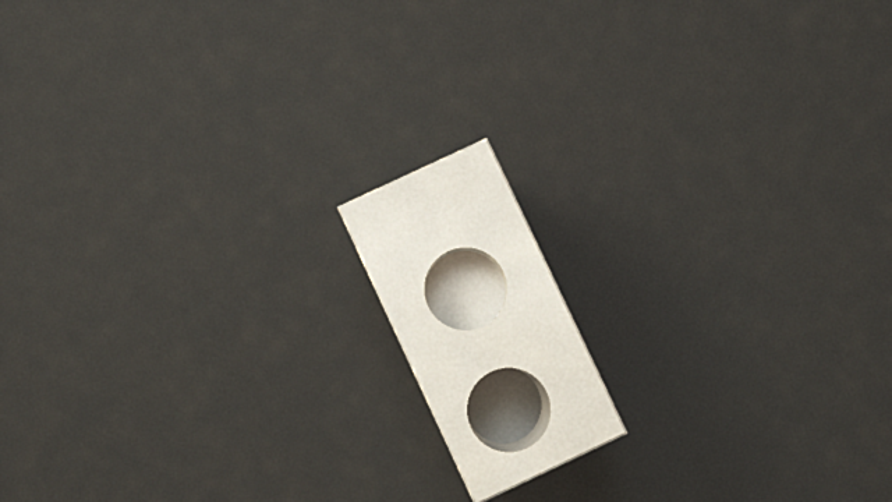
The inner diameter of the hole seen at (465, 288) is 1.7 centimetres.
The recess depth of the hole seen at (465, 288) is 0.8 centimetres.
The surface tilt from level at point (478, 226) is 0 degrees.
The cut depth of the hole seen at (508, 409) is 2.3 centimetres.
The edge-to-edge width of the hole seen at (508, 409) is 1.7 centimetres.
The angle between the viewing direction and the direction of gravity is 5 degrees.
